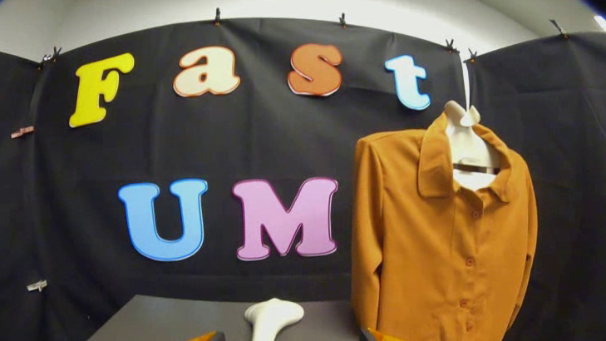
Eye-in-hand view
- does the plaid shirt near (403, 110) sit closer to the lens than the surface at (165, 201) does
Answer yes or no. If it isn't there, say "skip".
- skip
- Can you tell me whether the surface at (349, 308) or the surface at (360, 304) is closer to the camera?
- The surface at (360, 304).
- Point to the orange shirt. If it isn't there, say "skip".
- (443, 258)
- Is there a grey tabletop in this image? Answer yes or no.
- Yes.
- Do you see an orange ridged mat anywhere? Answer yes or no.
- No.
